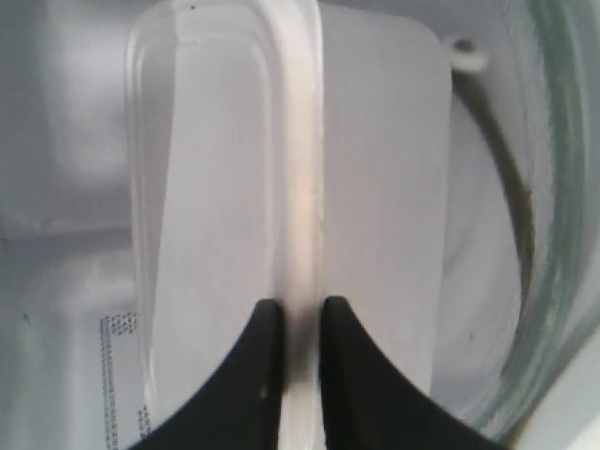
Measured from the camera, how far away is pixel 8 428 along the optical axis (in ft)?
0.826

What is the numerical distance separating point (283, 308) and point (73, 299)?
24.4 cm

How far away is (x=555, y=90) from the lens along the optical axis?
130mm

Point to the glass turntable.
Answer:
(566, 236)

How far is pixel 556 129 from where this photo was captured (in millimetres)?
131

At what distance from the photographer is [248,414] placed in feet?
0.234

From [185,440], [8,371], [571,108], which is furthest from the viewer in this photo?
[8,371]

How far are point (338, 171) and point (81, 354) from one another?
245 millimetres

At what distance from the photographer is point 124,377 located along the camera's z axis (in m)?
0.297

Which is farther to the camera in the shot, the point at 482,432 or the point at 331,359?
the point at 482,432

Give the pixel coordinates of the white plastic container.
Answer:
(300, 166)

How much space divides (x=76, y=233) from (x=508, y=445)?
27.7 centimetres

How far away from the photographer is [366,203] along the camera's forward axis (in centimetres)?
13.0

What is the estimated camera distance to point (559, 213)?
134mm

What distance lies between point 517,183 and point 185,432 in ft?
0.383

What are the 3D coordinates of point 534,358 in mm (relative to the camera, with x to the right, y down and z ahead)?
(69, 39, 147)

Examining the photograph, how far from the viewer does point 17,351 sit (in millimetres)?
275

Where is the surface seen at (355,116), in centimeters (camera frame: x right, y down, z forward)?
(1.4, -2.7, 12.0)

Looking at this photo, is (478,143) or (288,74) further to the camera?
(478,143)
